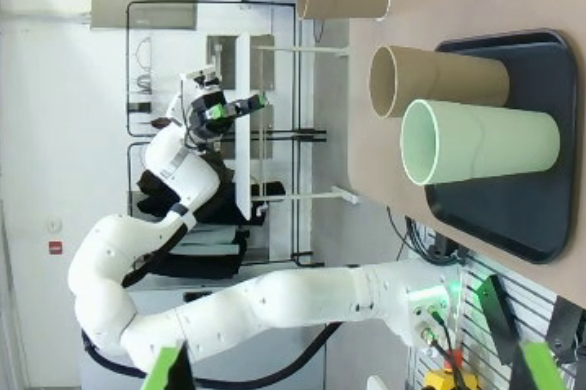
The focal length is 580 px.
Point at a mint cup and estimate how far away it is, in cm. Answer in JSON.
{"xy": [452, 141], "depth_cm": 55.0}
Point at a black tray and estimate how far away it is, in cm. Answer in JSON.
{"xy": [518, 214], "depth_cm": 68.4}
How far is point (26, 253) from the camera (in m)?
4.260
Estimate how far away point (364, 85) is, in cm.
117.9
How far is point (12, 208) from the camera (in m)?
4.177
